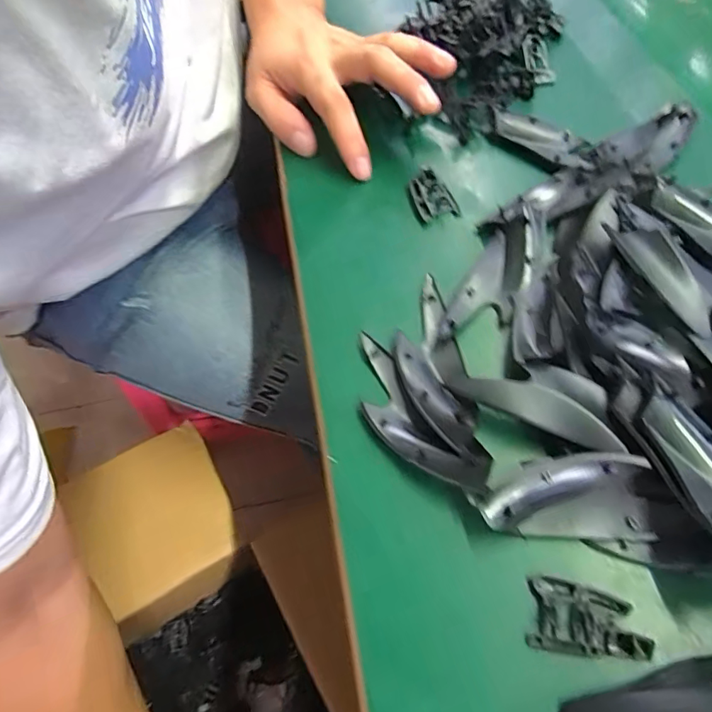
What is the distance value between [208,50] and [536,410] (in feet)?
1.135

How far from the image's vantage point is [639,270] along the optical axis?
233 millimetres

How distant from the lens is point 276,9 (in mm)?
360

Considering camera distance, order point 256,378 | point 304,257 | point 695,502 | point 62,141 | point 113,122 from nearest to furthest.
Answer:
point 695,502, point 62,141, point 113,122, point 304,257, point 256,378

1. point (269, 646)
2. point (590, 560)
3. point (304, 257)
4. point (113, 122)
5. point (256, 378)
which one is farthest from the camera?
point (269, 646)

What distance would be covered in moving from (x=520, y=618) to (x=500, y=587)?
0.013 metres

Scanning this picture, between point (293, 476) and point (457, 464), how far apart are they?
64.8 centimetres

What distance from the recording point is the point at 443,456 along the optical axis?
22.0 cm

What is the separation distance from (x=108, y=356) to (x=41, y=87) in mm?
294

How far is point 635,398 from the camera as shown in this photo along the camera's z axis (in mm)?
216

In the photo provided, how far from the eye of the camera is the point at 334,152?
1.135 ft

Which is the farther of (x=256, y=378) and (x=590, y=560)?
(x=256, y=378)

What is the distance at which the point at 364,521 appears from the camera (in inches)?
8.92

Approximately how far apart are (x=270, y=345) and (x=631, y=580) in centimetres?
33.3

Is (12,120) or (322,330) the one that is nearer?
(12,120)

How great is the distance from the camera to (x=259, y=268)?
490 mm

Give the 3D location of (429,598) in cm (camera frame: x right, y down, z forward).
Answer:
(3.2, 10.4, 20.9)

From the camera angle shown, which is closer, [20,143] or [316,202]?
[20,143]

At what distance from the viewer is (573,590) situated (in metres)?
0.196

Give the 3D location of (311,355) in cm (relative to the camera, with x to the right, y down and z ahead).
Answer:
(-2.5, -0.1, 27.3)

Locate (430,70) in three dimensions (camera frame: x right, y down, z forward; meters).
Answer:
(0.048, -0.182, 0.300)

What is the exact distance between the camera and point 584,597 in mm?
193

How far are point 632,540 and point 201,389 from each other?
1.247 ft
